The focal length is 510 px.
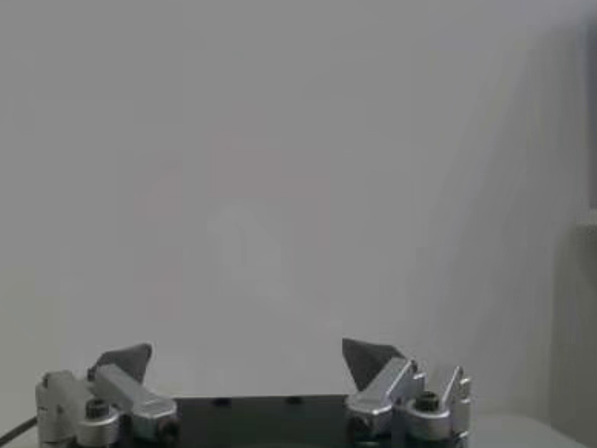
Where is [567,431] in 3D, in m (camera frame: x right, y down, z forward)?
(0.299, 0.234, 0.595)

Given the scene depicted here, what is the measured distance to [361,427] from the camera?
150 mm

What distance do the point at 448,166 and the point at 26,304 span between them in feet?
1.56

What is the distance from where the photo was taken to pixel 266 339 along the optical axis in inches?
21.03

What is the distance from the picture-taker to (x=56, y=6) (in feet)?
1.64

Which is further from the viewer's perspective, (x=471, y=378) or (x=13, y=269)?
(x=471, y=378)

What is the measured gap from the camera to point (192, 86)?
529 millimetres

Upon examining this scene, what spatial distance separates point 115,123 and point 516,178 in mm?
443

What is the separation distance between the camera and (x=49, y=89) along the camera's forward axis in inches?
19.48

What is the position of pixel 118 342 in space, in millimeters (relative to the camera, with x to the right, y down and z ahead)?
(-186, 123, 502)

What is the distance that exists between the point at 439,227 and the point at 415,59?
0.19m

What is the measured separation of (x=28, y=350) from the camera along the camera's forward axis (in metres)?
0.48

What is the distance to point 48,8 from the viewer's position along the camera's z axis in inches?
19.56

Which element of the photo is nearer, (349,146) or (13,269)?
(13,269)

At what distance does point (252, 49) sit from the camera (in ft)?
1.78

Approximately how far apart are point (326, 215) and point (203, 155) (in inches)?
5.75

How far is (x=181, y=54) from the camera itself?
527 millimetres

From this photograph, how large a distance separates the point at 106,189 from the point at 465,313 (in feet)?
1.35

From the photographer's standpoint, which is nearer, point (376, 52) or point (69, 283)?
point (69, 283)

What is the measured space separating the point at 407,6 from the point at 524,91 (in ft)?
0.53

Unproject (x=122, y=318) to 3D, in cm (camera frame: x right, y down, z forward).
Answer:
(-18.4, 9.8, 50.4)
